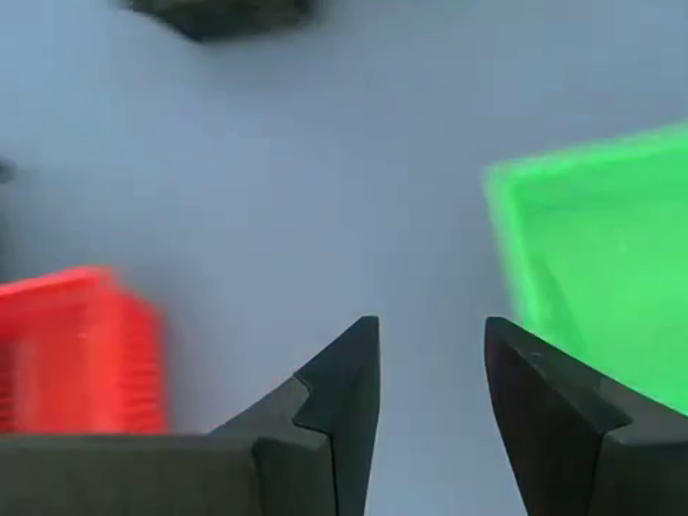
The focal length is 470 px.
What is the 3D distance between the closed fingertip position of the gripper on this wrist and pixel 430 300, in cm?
14.3

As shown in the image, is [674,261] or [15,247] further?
[15,247]

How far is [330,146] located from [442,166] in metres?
0.069

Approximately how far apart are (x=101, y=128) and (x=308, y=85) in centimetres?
14.5

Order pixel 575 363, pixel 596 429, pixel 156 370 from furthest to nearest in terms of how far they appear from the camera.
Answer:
pixel 156 370 > pixel 575 363 > pixel 596 429

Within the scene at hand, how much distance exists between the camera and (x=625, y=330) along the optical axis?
22.0 centimetres

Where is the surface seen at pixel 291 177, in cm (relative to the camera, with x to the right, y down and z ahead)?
(-3.1, -4.9, 28.5)

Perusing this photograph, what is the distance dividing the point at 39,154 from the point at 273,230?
181 millimetres

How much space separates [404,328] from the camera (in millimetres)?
248

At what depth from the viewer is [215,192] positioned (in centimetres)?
29.5

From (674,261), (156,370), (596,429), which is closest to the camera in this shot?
(596,429)

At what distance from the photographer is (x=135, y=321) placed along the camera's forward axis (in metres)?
0.261

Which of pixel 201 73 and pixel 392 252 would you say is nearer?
pixel 392 252

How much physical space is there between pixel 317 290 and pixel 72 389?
15.6cm

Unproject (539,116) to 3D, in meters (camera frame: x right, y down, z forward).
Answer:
(0.112, -0.081, 0.256)

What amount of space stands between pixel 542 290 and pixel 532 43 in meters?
0.149

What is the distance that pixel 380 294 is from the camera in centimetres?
25.5

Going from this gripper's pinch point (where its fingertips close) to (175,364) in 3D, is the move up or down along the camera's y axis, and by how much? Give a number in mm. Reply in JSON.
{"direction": "down", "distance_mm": 41}

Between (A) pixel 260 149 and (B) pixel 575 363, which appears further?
(A) pixel 260 149

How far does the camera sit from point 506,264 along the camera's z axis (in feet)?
0.794

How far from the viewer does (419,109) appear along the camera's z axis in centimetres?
27.5

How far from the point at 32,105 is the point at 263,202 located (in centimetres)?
19.3

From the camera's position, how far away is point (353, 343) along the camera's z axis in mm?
90

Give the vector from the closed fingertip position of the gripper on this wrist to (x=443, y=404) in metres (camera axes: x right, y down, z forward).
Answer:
(0.031, 0.055, 0.126)

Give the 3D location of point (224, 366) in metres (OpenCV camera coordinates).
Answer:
(-0.066, 0.061, 0.267)

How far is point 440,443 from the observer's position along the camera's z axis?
0.230 metres

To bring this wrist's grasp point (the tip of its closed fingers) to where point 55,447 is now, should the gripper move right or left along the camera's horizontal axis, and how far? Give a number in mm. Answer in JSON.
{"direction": "left", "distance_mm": 43}
